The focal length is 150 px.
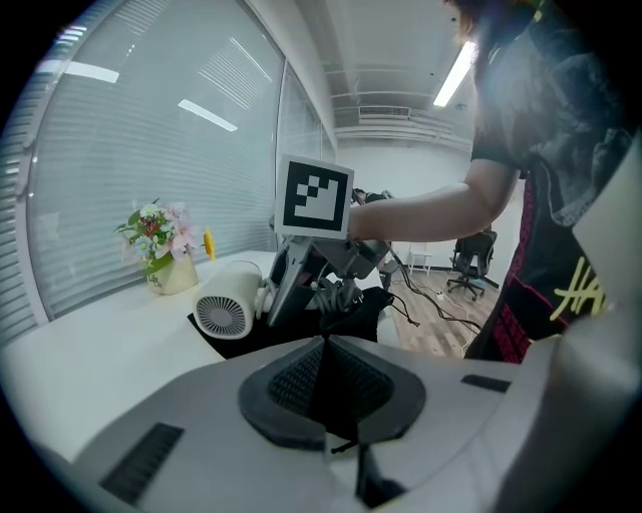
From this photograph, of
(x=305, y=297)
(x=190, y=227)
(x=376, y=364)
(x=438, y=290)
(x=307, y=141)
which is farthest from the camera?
(x=438, y=290)

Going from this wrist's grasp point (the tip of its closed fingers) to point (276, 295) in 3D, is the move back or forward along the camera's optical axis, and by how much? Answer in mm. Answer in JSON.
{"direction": "forward", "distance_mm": 53}

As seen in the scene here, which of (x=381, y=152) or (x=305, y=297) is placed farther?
(x=381, y=152)

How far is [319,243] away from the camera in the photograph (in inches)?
5.11

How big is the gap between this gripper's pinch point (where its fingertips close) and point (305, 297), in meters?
0.055

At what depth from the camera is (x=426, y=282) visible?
8.060ft

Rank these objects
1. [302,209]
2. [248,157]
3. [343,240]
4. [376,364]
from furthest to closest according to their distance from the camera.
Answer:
[248,157] > [343,240] > [302,209] > [376,364]

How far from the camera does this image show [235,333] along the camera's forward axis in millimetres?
152

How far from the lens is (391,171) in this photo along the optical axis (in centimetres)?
264.2

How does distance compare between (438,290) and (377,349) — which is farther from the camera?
(438,290)

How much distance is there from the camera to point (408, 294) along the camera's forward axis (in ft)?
6.715

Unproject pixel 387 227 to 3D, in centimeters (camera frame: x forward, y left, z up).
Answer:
(17.1, -7.7, 3.7)

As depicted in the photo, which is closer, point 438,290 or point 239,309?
point 239,309

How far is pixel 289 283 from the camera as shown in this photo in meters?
0.147

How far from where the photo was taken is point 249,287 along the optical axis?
16.9cm

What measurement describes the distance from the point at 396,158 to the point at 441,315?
9.561 ft

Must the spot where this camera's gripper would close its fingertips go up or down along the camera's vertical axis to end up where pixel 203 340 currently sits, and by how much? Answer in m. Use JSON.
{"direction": "down", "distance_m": 0.049}

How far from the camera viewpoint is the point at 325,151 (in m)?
2.068

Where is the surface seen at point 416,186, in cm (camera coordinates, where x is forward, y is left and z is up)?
(259.2, -188.4, 144.8)

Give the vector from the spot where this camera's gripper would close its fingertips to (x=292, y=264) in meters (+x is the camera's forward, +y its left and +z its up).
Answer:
(0.044, 0.040, 0.048)

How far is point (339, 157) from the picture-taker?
280.1 cm

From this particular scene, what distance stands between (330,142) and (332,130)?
28.1cm

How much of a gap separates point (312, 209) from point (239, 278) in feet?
0.402

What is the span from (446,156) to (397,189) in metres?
1.394

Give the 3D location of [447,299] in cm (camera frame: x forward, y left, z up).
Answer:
(179.1, -181.0, -59.0)

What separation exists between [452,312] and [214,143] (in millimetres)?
2577

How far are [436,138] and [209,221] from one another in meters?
3.719
